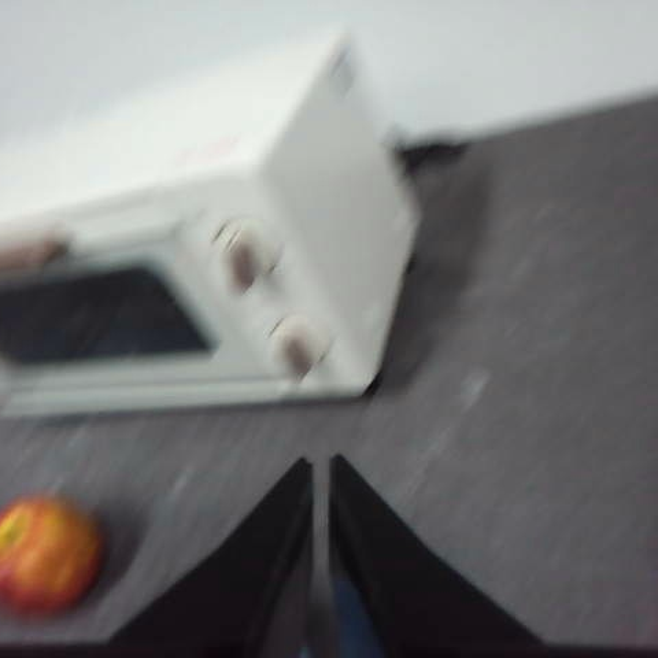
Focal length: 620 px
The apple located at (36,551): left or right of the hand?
left

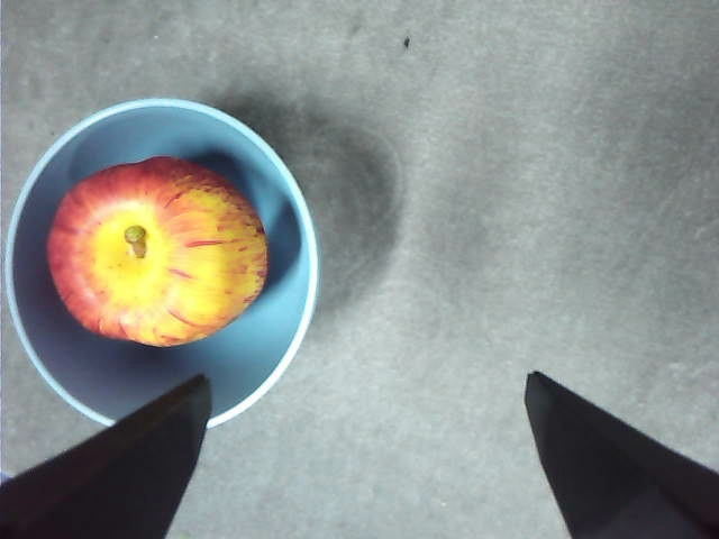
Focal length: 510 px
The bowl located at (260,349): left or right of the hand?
left

